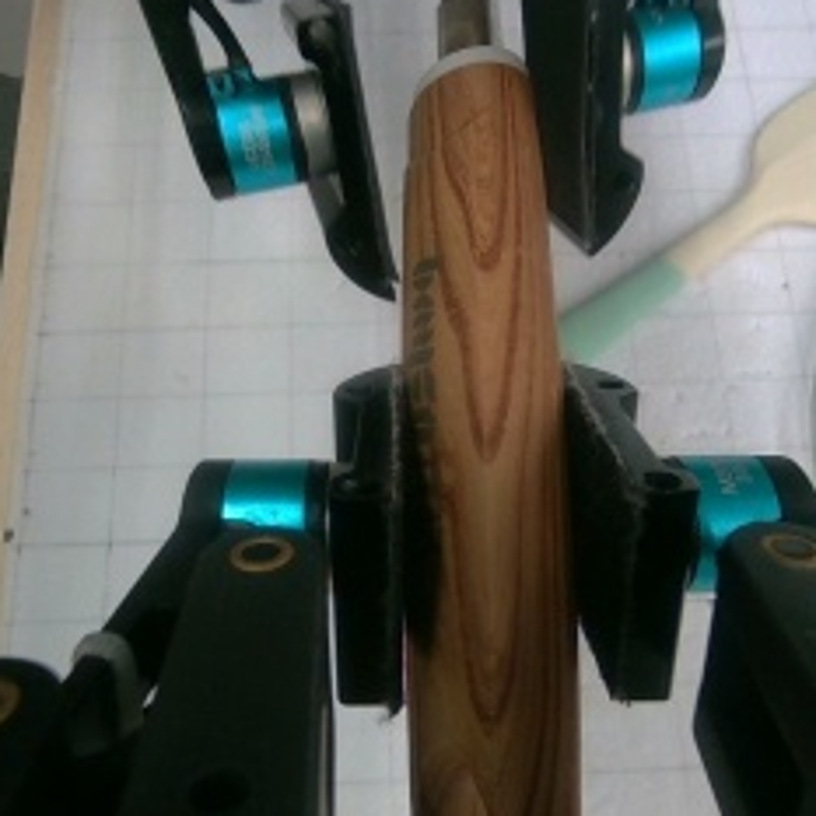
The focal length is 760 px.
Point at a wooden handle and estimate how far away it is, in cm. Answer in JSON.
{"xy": [495, 698], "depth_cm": 7.1}
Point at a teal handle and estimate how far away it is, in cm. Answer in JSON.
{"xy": [604, 320], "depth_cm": 20.8}
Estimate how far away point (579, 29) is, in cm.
10.4
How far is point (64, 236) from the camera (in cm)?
22.1
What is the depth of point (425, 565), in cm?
7.6
